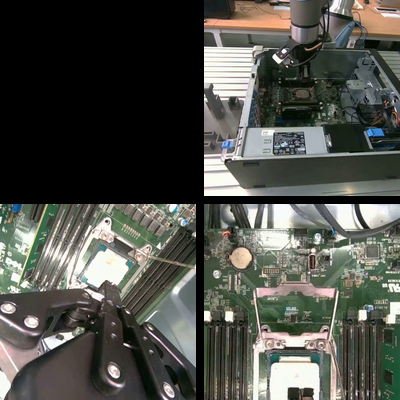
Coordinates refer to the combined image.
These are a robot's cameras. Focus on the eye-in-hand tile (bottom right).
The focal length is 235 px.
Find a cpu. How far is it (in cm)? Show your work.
Pixel: (292, 378)
Edges: (269, 382), (320, 382)
Size in the image = 320 - 269 = 51 px
Real size ~ 4.5 cm
Distance from the camera = focal length * real size / size in the image = 235 * 4.5 / 51 = 20.7 cm
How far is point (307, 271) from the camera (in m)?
0.22
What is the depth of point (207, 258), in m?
0.22
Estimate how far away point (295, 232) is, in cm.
21.9
